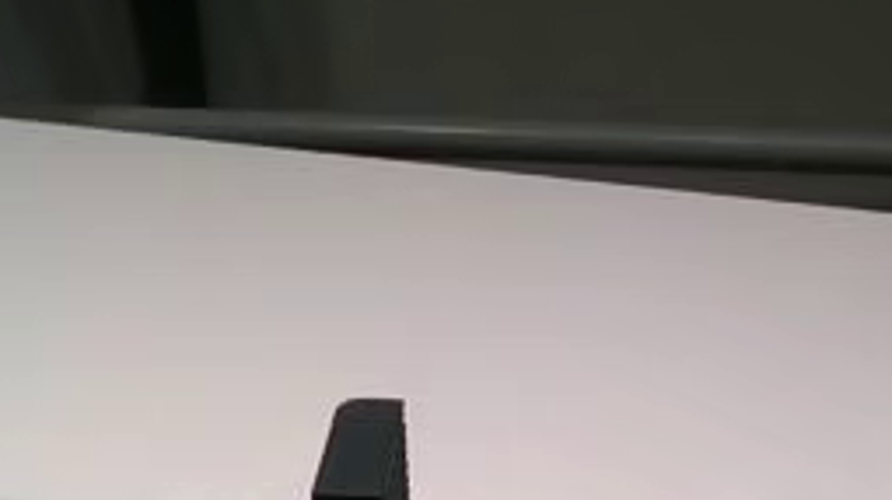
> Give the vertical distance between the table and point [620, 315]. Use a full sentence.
Relative to the table, the height of point [620, 315] is 0 mm.
